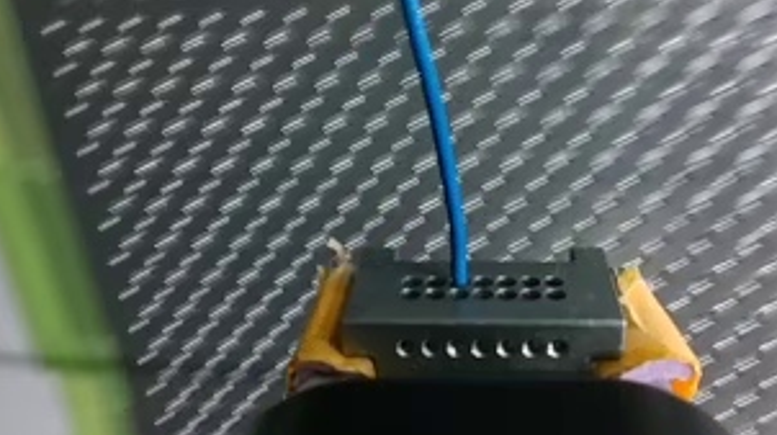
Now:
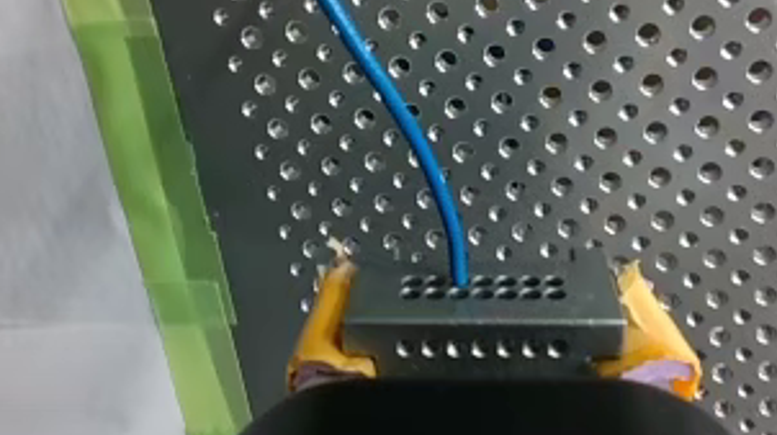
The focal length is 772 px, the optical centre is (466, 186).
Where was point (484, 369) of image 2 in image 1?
on the gripper
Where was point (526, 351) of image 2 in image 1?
moved
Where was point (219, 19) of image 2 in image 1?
out of view
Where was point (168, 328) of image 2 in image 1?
out of view
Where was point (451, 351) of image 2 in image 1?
moved
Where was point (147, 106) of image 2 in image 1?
out of view
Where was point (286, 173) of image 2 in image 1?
out of view
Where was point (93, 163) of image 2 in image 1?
out of view
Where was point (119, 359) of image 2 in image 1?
out of view
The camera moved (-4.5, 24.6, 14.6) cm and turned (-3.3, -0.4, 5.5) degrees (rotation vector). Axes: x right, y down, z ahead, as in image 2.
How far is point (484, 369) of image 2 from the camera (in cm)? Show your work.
In image 1: it moves with the camera, so can't triangulate
Depth ≈ 11.2 cm
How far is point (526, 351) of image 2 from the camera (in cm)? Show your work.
In image 1: it moved, so can't triangulate
Depth ≈ 11.1 cm
